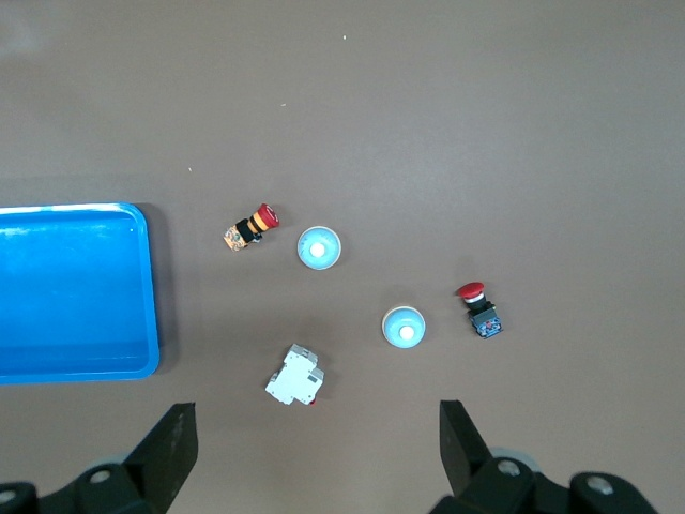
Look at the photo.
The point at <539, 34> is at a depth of 57.6cm.
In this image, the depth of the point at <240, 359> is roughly 64.1cm.
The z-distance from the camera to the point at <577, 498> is 9.4cm.
